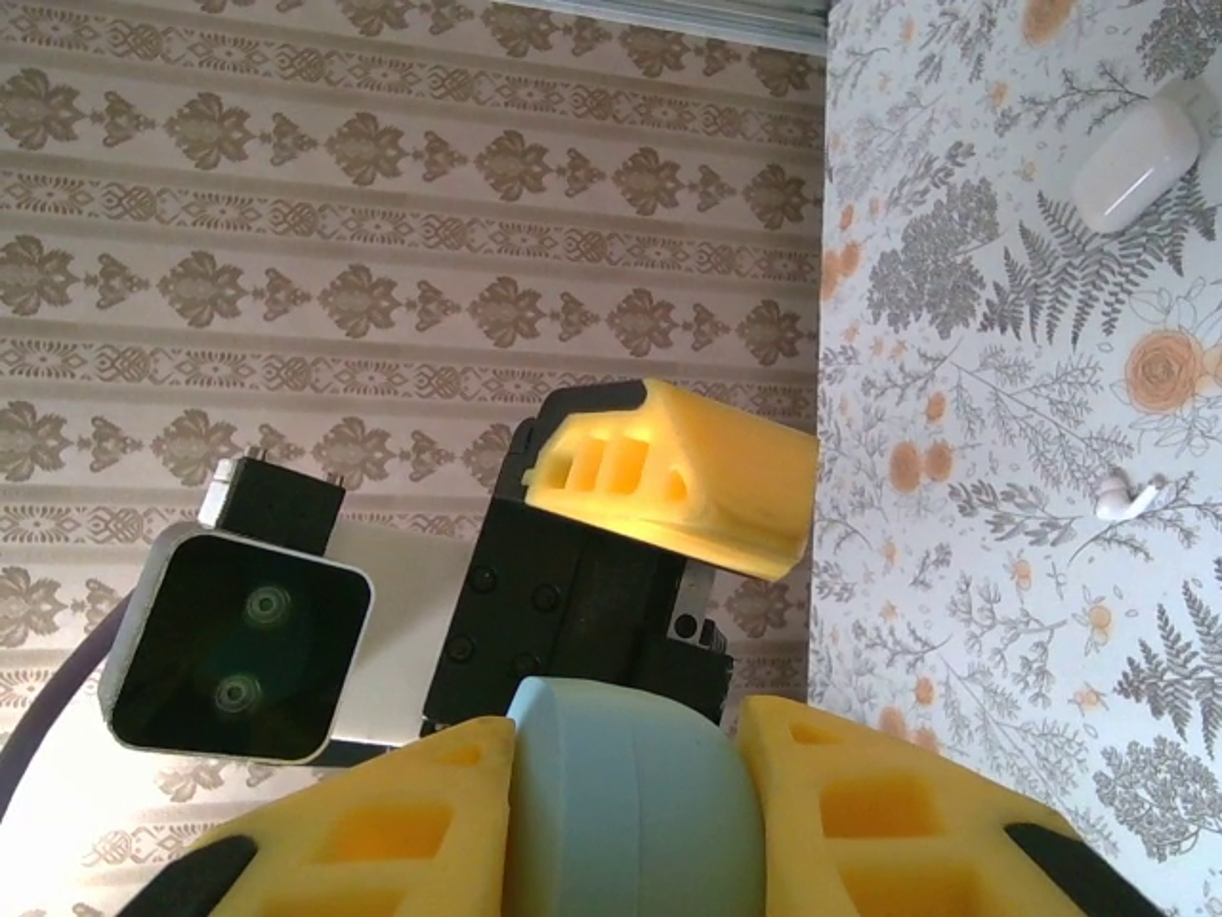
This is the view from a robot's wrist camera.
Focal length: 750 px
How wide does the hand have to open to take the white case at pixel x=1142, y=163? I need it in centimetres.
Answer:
4 cm
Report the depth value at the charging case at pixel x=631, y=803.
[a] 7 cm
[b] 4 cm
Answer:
[a] 7 cm
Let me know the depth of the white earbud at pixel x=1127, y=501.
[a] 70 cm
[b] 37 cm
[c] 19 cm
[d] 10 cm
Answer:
[b] 37 cm
